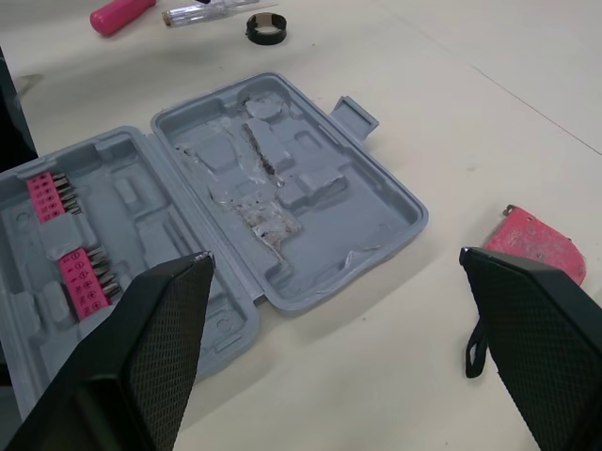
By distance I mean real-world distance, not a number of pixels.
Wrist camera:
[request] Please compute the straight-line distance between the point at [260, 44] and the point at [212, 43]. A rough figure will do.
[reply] Best guess: 5 cm.
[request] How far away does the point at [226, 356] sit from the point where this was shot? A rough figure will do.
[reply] Somewhere near 19 cm.
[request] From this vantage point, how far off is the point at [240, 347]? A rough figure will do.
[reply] The depth is 19 cm.
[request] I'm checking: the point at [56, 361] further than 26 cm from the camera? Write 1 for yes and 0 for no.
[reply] 0
